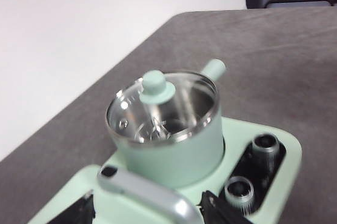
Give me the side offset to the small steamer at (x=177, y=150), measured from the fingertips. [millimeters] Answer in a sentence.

The lateral offset of the small steamer at (x=177, y=150) from the gripper fingertips is 34 mm to the right.

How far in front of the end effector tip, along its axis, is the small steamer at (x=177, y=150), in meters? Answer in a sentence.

The axial distance from the jaws to the small steamer at (x=177, y=150) is 0.195 m.

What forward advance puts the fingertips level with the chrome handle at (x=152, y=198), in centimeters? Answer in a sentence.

The remaining forward travel before the fingers are even with the chrome handle at (x=152, y=198) is 14.5 cm.

